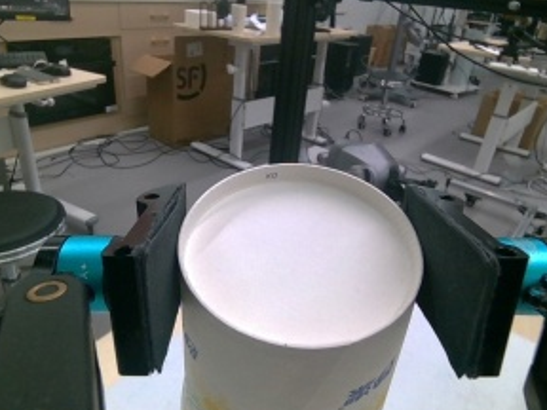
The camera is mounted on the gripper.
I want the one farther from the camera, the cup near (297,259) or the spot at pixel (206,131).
The spot at pixel (206,131).

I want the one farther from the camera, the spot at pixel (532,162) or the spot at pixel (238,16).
The spot at pixel (532,162).

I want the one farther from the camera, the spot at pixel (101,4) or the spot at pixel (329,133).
The spot at pixel (329,133).

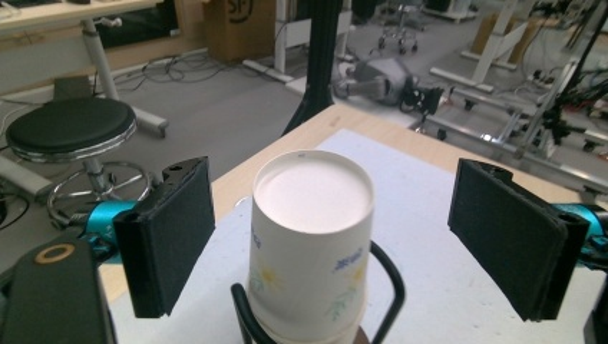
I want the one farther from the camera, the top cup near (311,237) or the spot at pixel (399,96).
The spot at pixel (399,96).

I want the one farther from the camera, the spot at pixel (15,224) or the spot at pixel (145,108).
The spot at pixel (145,108).

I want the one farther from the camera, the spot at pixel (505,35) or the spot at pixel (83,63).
The spot at pixel (505,35).

